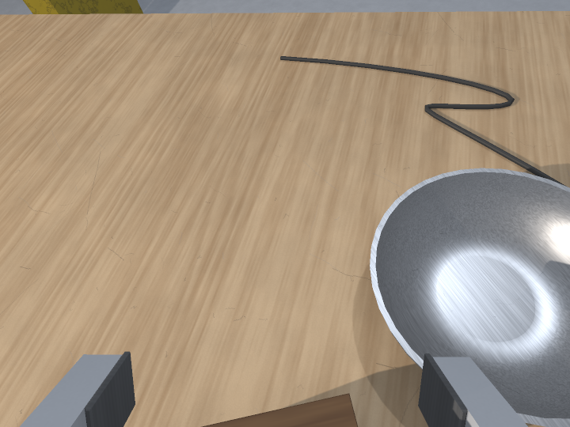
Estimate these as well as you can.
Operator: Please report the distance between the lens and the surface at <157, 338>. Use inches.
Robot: 8.7 in
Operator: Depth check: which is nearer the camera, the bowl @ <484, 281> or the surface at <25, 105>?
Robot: The bowl @ <484, 281>
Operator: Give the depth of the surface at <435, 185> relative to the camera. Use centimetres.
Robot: 21.0 cm
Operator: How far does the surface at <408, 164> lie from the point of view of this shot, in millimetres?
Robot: 266 mm
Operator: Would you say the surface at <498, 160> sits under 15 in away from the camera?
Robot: Yes
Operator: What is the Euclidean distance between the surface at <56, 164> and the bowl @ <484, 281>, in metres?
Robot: 0.370 m
